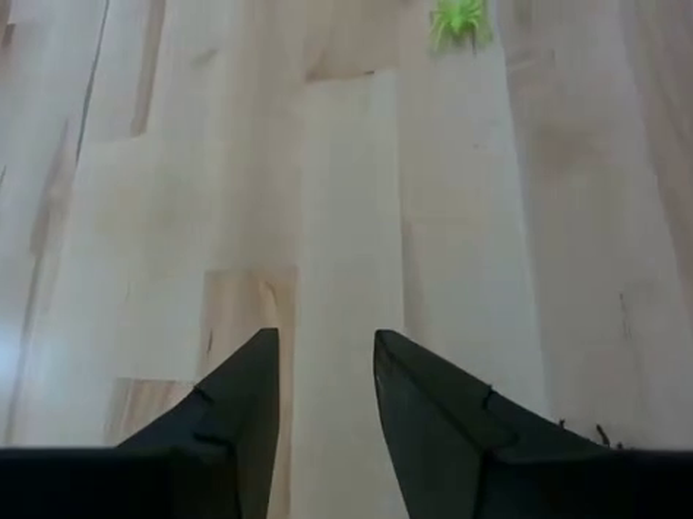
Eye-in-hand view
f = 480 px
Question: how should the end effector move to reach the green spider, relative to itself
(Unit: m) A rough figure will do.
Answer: 0.07 m right, 0.08 m up, 0.14 m forward

